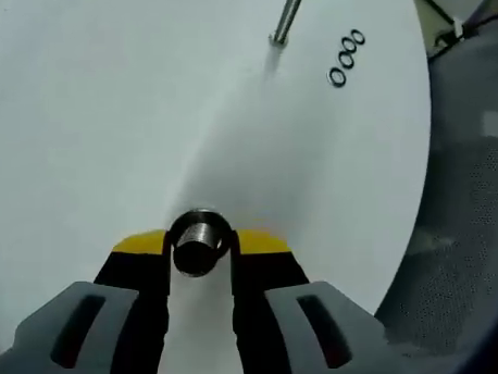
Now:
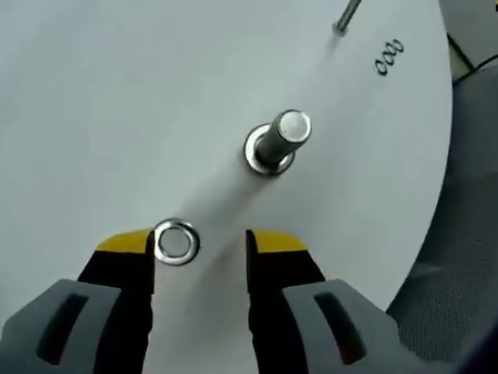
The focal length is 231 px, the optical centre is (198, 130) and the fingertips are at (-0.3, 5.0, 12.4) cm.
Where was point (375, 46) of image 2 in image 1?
[329, 46]
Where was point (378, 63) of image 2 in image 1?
[334, 72]
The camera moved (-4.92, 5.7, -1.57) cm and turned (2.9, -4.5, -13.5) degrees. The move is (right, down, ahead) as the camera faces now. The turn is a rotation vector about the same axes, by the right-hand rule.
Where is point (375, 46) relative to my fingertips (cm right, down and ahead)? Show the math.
Match in image 1: (329, 46)
Lens distortion: too large to triangulate
Depth ≈ 19.2 cm
Right of the camera ≈ 20.2 cm
Down from the camera ≈ -9.6 cm
Offset = (right, down, depth) - fingertips = (20.2, -9.6, 19.2) - (-0.3, 5.0, 12.4) = (20.5, -14.6, 6.8) cm
Would closing now pinch that exact spot? no
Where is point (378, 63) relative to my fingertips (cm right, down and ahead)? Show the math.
Match in image 1: (334, 72)
Lens distortion: too large to triangulate
Depth ≈ 18.5 cm
Right of the camera ≈ 19.5 cm
Down from the camera ≈ -7.2 cm
Offset = (right, down, depth) - fingertips = (19.5, -7.2, 18.5) - (-0.3, 5.0, 12.4) = (19.8, -12.2, 6.1) cm
Would closing now pinch that exact spot? no
